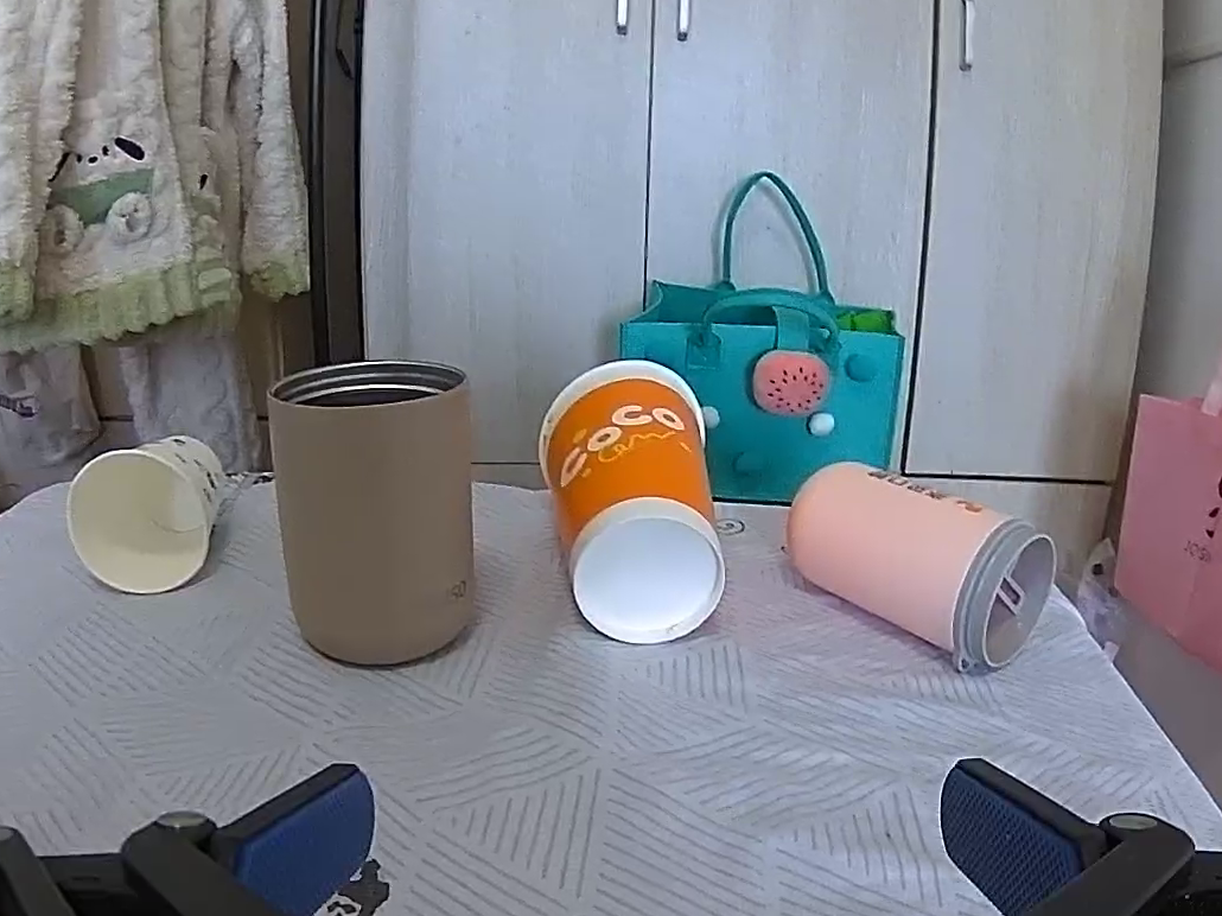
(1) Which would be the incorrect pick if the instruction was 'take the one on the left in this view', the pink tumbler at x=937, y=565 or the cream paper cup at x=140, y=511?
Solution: the pink tumbler
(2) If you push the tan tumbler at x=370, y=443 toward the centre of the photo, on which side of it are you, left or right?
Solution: left
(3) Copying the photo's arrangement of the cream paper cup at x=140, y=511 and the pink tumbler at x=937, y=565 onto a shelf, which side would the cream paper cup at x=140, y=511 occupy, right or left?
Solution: left
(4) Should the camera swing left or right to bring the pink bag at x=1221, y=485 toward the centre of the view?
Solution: right
